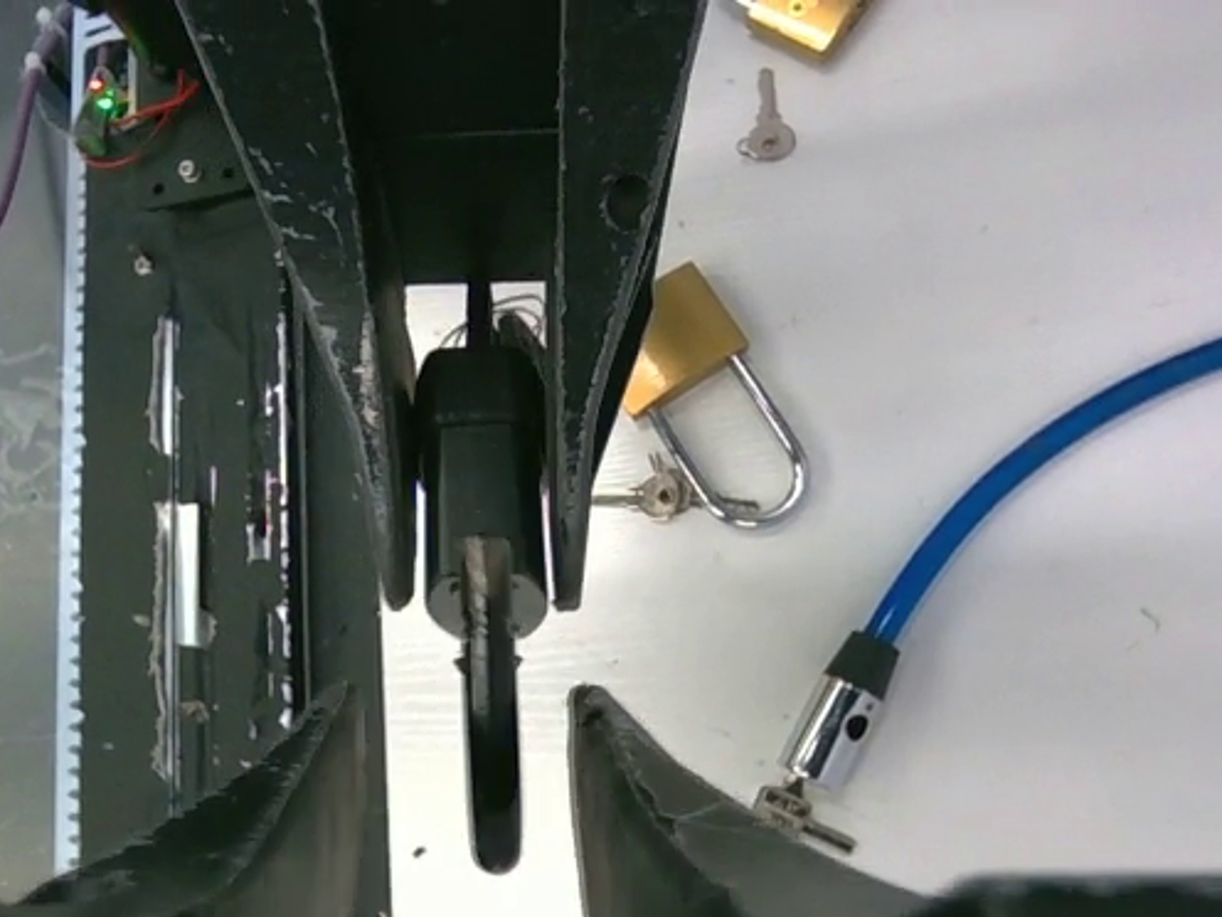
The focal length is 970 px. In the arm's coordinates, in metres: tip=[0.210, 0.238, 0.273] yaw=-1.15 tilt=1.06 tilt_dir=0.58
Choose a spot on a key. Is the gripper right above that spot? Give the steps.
Key: at (772, 141)
Where the gripper would land: (486, 705)
Gap right in the image ≈ 0.063 m
Gap up in the image ≈ 0.250 m
Image right, in the arm's axes = (cos(yaw), sin(yaw)) = (cos(-1.15), sin(-1.15)) = (0.408, -0.913)
Image up, in the arm's axes = (-sin(yaw), cos(yaw)) = (0.913, 0.408)
Move = gap right · image right + gap up · image up = 0.063 · (0.408, -0.913) + 0.250 · (0.913, 0.408) = (0.254, 0.044) m
New position = tip + move = (0.210, 0.238) + (0.254, 0.044) = (0.464, 0.282) m
Length of the move = √(0.254² + 0.044²) = 0.258 m
Lined up (within 0.02 m)? 0.258 ≥ 0.02, so no
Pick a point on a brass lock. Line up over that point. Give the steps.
Brass lock: at (695, 338)
Where the gripper would land: (486, 705)
Gap right in the image ≈ 0.028 m
Gap up in the image ≈ 0.158 m
Image right, in the arm's axes = (cos(yaw), sin(yaw)) = (cos(-1.15), sin(-1.15)) = (0.408, -0.913)
Image up, in the arm's axes = (-sin(yaw), cos(yaw)) = (0.913, 0.408)
Move = gap right · image right + gap up · image up = 0.028 · (0.408, -0.913) + 0.158 · (0.913, 0.408) = (0.156, 0.039) m
New position = tip + move = (0.210, 0.238) + (0.156, 0.039) = (0.366, 0.277) m
Length of the move = √(0.156² + 0.039²) = 0.161 m
Lined up before the move (within 0.02 m)? 0.161 ≥ 0.02, so no
